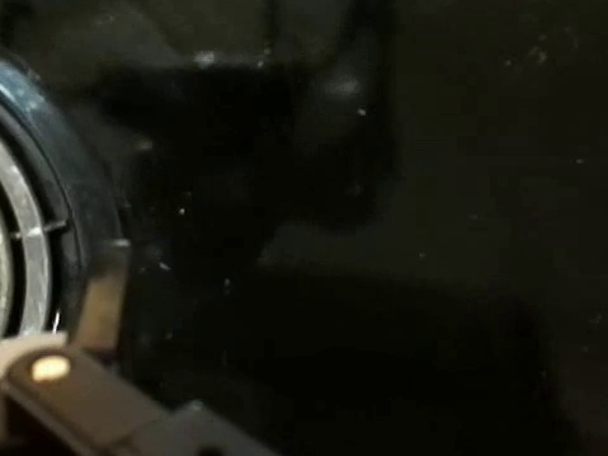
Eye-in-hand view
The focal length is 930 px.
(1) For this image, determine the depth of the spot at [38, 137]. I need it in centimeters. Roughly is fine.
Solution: 28 centimeters
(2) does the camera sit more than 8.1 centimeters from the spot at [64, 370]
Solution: Yes
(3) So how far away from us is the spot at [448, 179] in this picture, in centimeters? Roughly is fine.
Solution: 31 centimeters
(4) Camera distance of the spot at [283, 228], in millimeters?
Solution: 300 millimeters
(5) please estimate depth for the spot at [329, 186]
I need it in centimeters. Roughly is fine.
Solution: 30 centimeters
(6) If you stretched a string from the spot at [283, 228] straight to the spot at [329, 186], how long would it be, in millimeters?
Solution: 20 millimeters
